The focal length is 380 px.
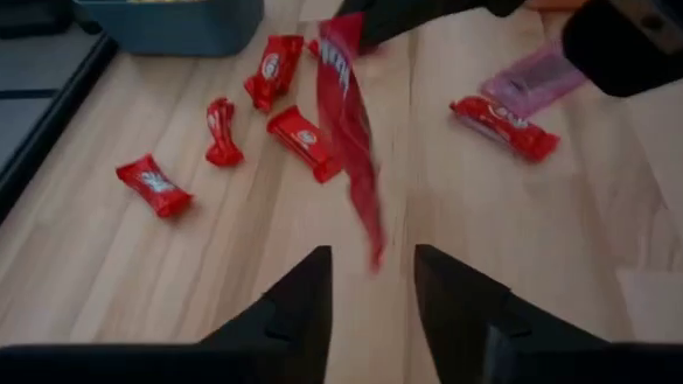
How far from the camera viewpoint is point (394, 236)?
0.957ft

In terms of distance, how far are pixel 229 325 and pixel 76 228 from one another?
35.8 cm

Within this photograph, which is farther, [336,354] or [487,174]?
[487,174]

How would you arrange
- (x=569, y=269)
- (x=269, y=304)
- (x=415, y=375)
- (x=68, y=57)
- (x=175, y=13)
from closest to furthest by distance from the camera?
(x=269, y=304)
(x=415, y=375)
(x=569, y=269)
(x=175, y=13)
(x=68, y=57)

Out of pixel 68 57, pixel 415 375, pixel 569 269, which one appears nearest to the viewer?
pixel 415 375

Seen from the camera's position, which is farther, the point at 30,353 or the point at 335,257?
the point at 335,257

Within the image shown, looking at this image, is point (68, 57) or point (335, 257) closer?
point (335, 257)

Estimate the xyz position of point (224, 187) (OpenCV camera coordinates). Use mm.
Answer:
(-107, -4, 343)

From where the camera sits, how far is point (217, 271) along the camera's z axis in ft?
0.970

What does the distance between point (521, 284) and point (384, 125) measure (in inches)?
7.07

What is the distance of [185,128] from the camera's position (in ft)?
1.297

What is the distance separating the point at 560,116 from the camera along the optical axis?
0.335 m

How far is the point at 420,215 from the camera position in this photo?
0.299 meters

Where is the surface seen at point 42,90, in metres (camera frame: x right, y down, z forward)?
(-1.582, -0.538, 1.954)

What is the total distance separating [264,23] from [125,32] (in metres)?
0.167

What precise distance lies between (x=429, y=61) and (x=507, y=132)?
12.7 cm

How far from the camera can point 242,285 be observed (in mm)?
286

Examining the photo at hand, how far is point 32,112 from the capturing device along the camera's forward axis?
1851 mm

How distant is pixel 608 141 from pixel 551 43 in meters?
0.130

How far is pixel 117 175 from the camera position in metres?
0.347

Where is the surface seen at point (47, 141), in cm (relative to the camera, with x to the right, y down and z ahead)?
(-32.4, -5.5, 40.6)

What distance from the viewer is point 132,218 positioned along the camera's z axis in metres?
0.337

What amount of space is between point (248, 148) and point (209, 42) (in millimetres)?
160
